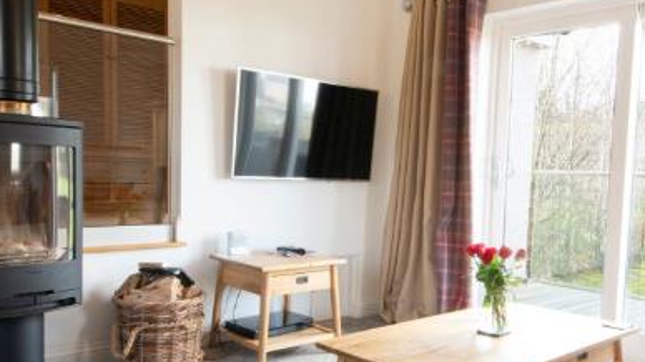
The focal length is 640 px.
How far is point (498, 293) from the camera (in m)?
2.635
